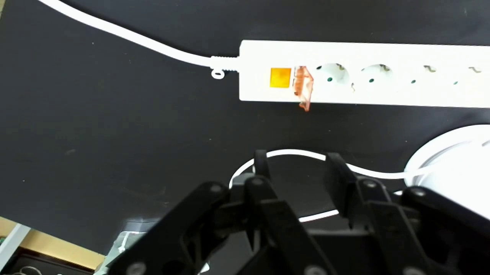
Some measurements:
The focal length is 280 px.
Quick check: width of the switch located at [280, 77]? [metres] A rough figure will do. -> 0.02 m
Which has the larger distance to the camera, the black table located at [115, 126] or the switch located at [280, 77]? -> the black table
